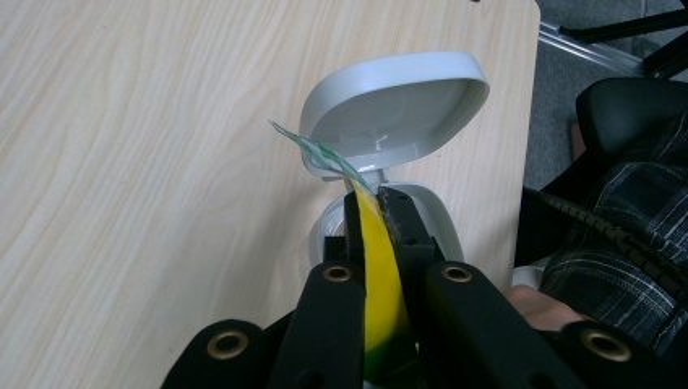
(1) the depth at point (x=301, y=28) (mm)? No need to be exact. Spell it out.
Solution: three hundred twenty-five millimetres
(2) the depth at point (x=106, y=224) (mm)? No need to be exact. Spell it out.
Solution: two hundred fifty-three millimetres
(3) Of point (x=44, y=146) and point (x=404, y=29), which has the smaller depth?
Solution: point (x=44, y=146)
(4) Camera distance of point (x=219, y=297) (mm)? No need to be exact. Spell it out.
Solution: two hundred fifty-four millimetres
